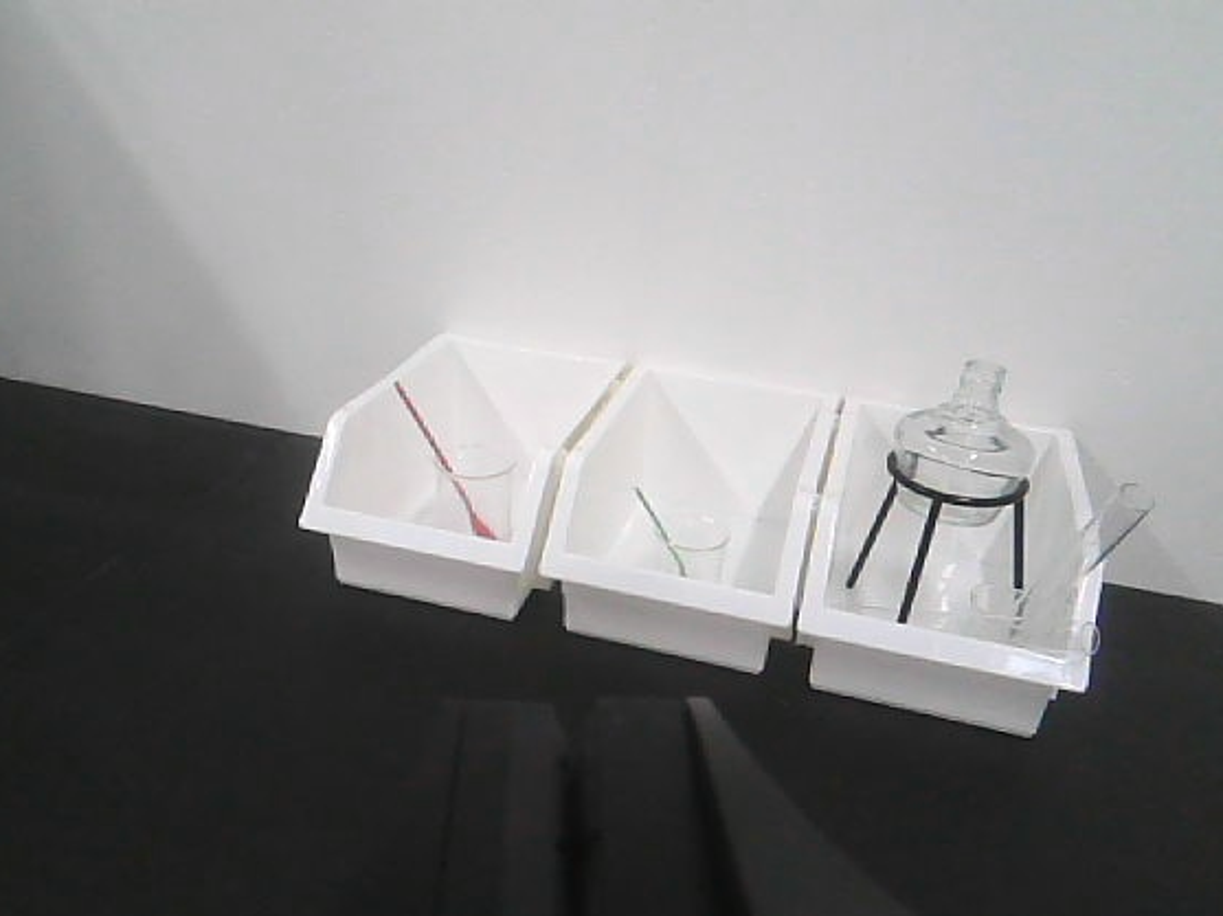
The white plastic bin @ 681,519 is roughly 14.7 centimetres across.
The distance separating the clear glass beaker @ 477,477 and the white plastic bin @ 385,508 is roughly 6.7 centimetres.
